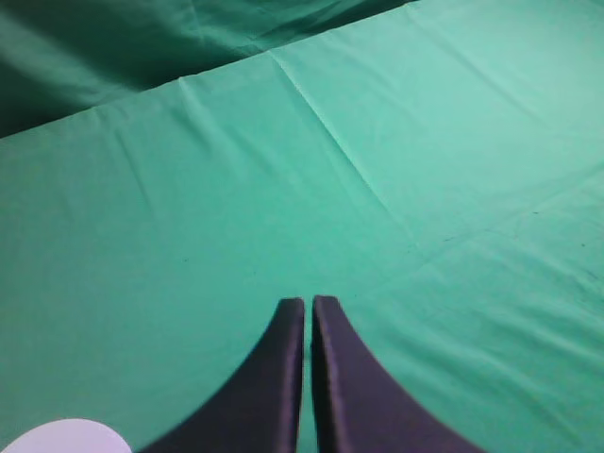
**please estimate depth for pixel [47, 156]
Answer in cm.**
about 54.4 cm

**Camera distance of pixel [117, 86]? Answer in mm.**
about 616 mm

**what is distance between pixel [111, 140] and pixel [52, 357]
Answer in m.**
about 0.258 m

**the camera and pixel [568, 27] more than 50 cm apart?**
yep

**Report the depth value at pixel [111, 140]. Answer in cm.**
about 55.7 cm

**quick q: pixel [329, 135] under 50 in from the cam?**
yep

